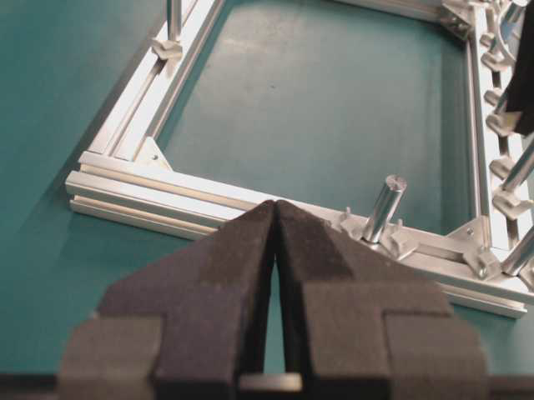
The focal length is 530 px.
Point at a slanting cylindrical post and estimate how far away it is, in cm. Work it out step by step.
Location: (386, 204)
Edges: (375, 205), (393, 213)
Apparent size = √((393 - 375)² + (213 - 205)²) = 20 px
Physical size ≈ 1.2 cm
Distance = focal length × physical size / apparent size = 530 × 1.2 / 20 = 31.8 cm
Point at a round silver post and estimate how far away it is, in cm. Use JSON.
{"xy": [523, 167], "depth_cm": 35.1}
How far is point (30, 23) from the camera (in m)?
0.48
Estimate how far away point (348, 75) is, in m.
0.48
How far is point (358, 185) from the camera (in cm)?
39.8
